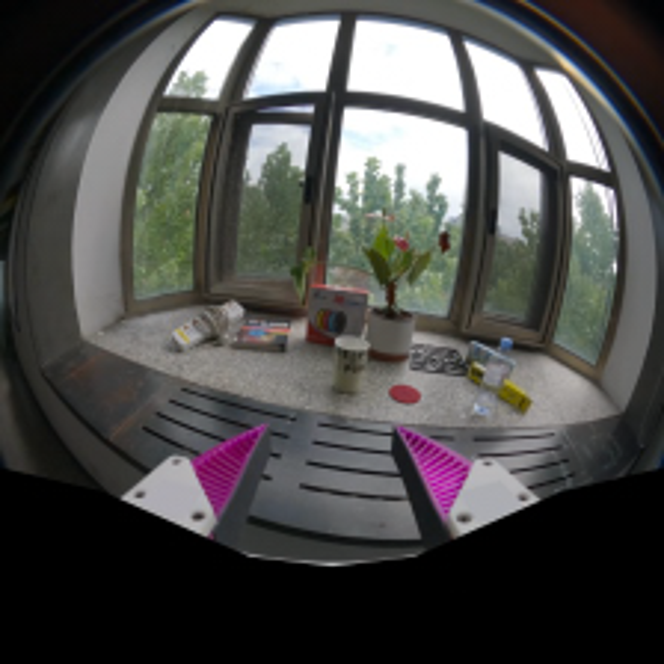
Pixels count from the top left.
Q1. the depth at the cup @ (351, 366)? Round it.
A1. Roughly 0.64 m.

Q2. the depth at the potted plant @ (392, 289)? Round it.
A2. Roughly 0.86 m.

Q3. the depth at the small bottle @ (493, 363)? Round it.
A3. Roughly 0.56 m.

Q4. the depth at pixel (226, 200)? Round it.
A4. Roughly 1.13 m.

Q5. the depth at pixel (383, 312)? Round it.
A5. Roughly 0.91 m.

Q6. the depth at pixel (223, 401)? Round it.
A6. Roughly 0.58 m.

